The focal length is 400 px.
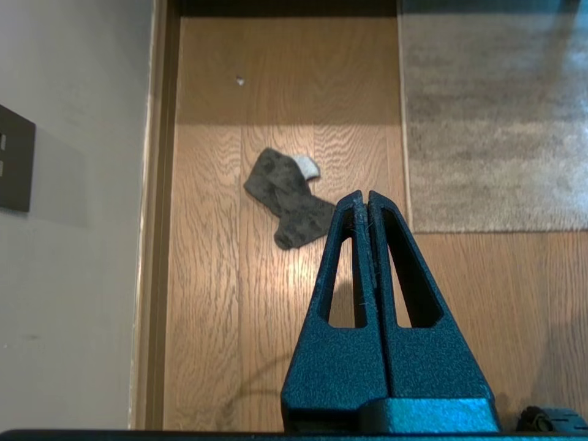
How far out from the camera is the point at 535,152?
0.66m

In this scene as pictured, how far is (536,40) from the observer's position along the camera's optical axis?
0.70 meters

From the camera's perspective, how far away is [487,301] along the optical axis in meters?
0.64

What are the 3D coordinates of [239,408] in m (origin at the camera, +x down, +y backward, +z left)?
(0.301, -0.641, 0.087)

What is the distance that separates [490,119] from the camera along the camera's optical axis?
0.68 meters

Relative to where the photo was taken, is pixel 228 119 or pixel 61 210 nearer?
pixel 61 210

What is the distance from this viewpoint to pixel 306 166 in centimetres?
68.1

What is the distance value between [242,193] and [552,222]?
53.3cm

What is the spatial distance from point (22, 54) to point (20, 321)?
24.1 centimetres

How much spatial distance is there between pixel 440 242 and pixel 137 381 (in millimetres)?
515

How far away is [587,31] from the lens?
2.276 ft

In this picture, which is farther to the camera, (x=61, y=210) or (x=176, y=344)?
(x=176, y=344)

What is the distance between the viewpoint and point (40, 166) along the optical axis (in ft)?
1.34

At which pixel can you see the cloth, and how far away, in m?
(294,199), 0.631 m

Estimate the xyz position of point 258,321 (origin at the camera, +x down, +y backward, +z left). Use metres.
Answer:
(0.166, -0.662, 0.057)

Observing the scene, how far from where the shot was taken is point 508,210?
65.2 cm

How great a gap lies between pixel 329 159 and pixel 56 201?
41.3 cm

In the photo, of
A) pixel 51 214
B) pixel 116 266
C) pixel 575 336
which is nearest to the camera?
pixel 51 214
